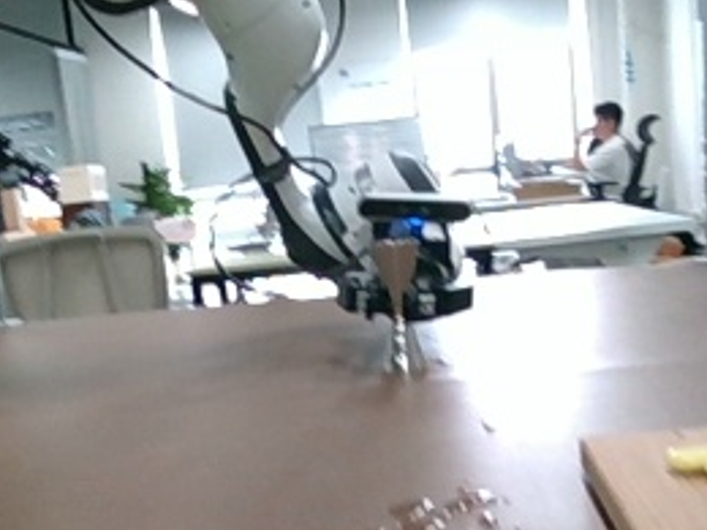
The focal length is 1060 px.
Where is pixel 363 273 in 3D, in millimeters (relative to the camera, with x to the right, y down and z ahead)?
(9, 10, 1080)

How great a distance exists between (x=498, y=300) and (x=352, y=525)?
895 millimetres

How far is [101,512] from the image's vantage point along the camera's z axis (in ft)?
1.926

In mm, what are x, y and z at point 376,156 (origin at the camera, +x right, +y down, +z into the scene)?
(24, -116, 1174)

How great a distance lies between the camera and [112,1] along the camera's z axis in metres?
0.985

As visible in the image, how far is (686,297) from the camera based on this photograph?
1.247 meters

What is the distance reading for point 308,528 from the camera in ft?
1.725

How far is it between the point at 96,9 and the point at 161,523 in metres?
0.586

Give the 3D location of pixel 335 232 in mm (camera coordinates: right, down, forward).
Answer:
(-19, -32, 1115)

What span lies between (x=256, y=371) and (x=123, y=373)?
0.516 feet

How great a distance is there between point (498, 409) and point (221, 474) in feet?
0.731

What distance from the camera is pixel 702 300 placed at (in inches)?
47.62

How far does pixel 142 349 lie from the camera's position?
4.172 ft

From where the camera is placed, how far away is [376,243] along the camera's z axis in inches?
40.31

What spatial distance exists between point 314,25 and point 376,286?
29.0cm

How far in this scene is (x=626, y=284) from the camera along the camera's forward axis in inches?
56.01

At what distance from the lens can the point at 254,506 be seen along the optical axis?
573 millimetres
